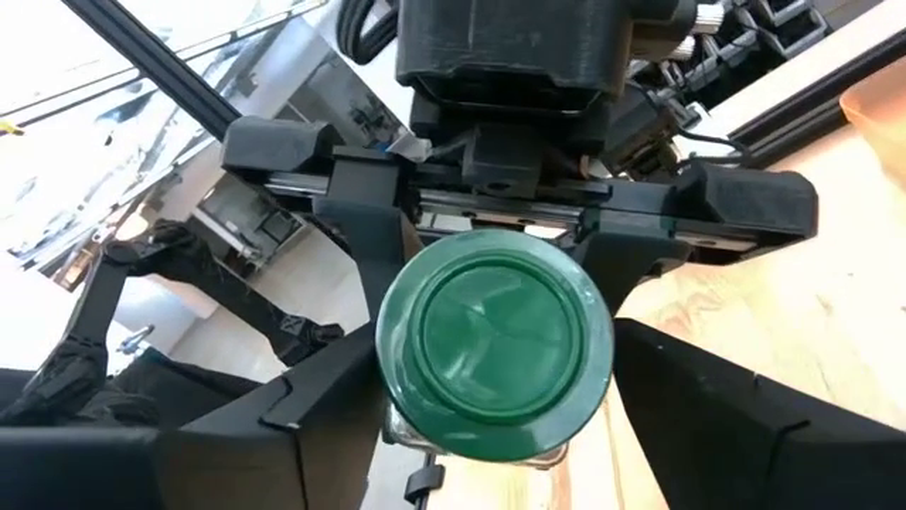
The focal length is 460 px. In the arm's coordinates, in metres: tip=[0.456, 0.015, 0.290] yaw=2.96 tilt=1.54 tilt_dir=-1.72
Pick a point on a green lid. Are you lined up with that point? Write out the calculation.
Green lid: pixel (493, 344)
Spot straight below the gripper: below the image
Error right in the image: about 0.006 m
Error up in the image: about -0.024 m, after correcting for the viewing angle (in raw pixels, the point is above the landing spot)
Image right, in the arm's axes = (cos(yaw), sin(yaw)) = (cos(2.96), sin(2.96)) = (-0.984, 0.181)
Image up, in the arm's axes = (-sin(yaw), cos(yaw)) = (-0.181, -0.984)
Move = error right * image right + error up * image up = 0.006 * (-0.984, 0.181) + (-0.024) * (-0.181, -0.984) = (-0.002, 0.025) m
New position = tip + move = (0.456, 0.015) + (-0.002, 0.025) = (0.454, 0.040) m
Distance to move = sqrt((-0.002)^2 + 0.025^2) = 0.025 m
Lined up (within 0.02 m)? 0.025 >= 0.02, so no
